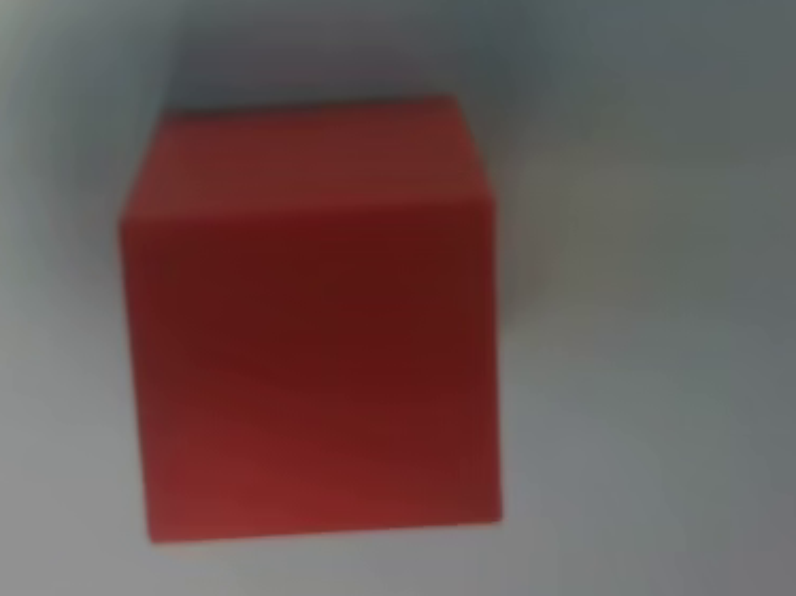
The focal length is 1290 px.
<question>Can I get the width of the red block (centimeters)? Number only.</question>
<answer>3.8</answer>
<question>Please report the distance between the lens and the red block. [centimeters] Number only.</question>
<answer>13.5</answer>
